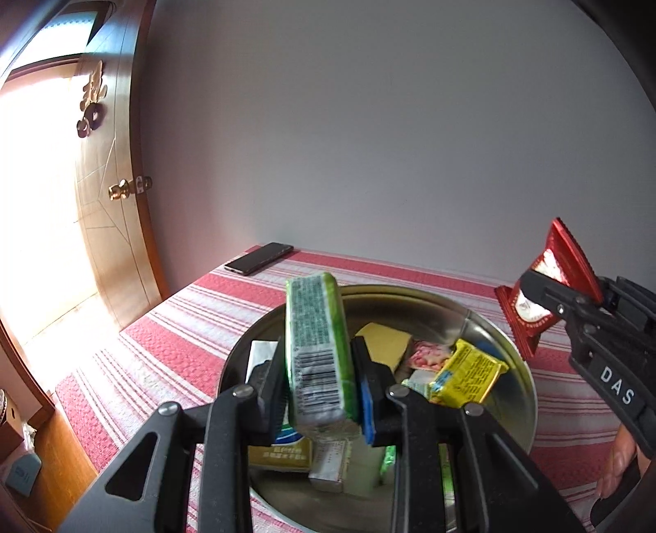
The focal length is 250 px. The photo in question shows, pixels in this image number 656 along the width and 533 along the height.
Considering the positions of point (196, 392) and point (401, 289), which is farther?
point (401, 289)

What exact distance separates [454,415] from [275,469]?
125 mm

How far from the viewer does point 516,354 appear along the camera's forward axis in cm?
17.4

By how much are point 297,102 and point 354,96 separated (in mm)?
123

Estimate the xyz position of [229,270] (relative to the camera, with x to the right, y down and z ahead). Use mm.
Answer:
(-187, -21, 490)

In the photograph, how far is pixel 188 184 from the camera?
641 millimetres

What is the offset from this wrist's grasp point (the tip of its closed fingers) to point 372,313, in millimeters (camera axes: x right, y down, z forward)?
(59, 3, 150)

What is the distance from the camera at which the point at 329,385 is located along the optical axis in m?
0.091

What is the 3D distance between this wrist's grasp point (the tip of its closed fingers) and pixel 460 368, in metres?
0.141

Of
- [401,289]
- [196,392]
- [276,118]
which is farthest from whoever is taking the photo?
[276,118]

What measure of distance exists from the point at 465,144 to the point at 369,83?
0.214 meters

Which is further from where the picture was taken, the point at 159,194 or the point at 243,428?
the point at 159,194

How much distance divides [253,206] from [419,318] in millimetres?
483

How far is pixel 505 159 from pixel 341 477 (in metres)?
0.519

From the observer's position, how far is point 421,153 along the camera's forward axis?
39.6cm

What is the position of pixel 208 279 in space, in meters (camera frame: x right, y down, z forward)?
(-0.222, -0.003, 0.461)

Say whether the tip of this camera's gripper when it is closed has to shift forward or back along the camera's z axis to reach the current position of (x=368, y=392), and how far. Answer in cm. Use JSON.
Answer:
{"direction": "back", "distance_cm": 5.0}

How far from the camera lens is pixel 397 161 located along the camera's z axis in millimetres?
422

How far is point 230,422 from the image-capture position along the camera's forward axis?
0.062 metres

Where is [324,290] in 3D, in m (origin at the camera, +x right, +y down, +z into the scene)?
(0.002, 0.005, 0.123)

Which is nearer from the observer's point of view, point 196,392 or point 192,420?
point 192,420

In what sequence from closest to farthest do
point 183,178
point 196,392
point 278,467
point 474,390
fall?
point 278,467, point 474,390, point 196,392, point 183,178

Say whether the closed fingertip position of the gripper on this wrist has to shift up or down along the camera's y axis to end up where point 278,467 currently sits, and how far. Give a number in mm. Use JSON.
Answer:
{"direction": "down", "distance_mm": 85}

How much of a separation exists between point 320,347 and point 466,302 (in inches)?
14.01

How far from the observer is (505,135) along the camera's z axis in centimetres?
30.7

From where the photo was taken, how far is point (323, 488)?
0.434 ft

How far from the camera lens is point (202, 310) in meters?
0.364
